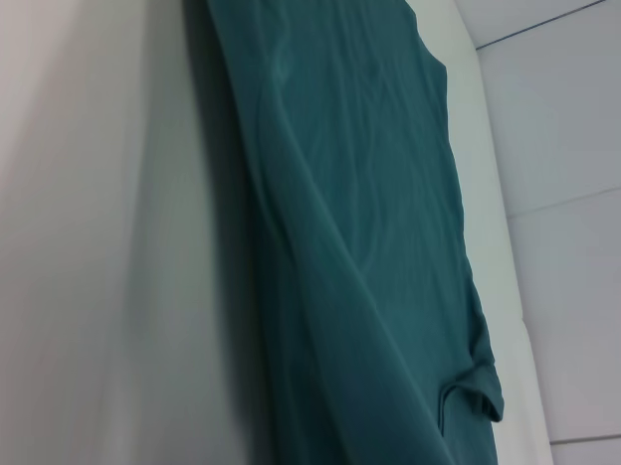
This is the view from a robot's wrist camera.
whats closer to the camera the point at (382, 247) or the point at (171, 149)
The point at (171, 149)
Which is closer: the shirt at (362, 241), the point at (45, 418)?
The point at (45, 418)
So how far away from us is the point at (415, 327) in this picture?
47.1 centimetres
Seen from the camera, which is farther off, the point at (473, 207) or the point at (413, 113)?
The point at (473, 207)
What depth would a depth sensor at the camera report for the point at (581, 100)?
106.2 centimetres
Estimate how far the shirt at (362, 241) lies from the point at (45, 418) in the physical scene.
27.5 centimetres
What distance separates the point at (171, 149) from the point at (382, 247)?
22.9 centimetres
